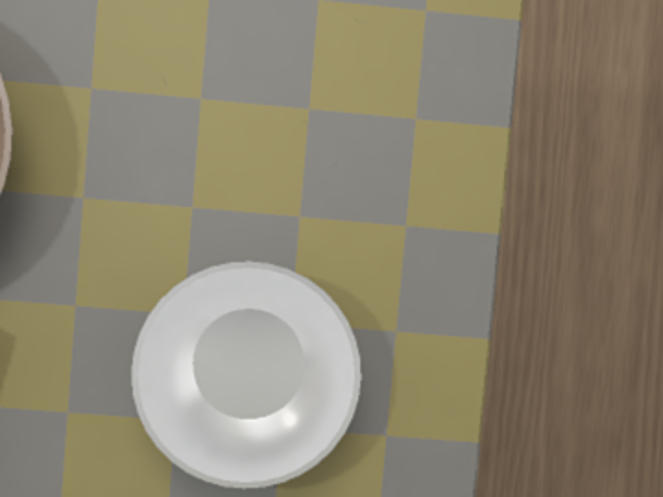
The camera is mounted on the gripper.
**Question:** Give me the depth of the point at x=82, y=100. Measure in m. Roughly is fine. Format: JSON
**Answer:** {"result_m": 0.41}

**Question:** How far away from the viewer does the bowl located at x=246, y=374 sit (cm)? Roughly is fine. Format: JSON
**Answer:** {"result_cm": 42}

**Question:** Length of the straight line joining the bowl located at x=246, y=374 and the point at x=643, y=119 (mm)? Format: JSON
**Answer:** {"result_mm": 927}

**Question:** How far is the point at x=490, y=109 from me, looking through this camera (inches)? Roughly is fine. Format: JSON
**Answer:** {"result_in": 17}

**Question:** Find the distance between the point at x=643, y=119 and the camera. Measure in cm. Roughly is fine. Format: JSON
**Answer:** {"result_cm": 117}

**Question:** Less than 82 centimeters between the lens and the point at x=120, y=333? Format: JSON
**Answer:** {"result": true}

